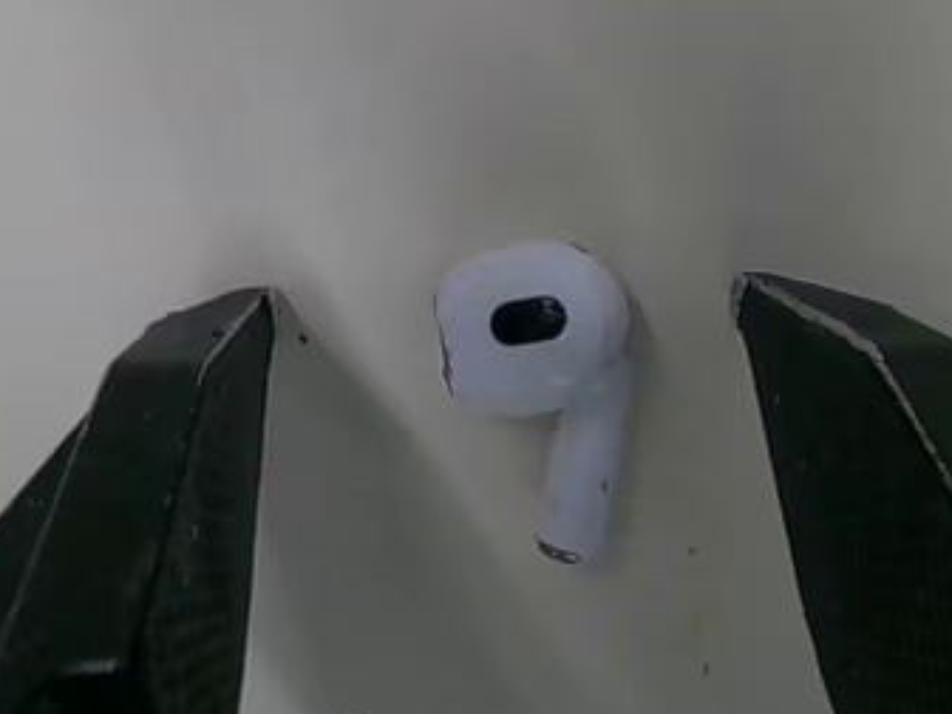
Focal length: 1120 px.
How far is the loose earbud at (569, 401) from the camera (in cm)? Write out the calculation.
True size ~ 1.4 cm
Edges: (473, 406), (629, 398)
Size in the image = sqrt((629 - 473)**2 + (406 - 398)**2) = 156 px
Depth = focal length * true size / size in the image = 1120 * 1.4 / 156 = 10.1 cm
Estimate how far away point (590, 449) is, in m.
0.099
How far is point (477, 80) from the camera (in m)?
0.101
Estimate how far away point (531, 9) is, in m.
0.100
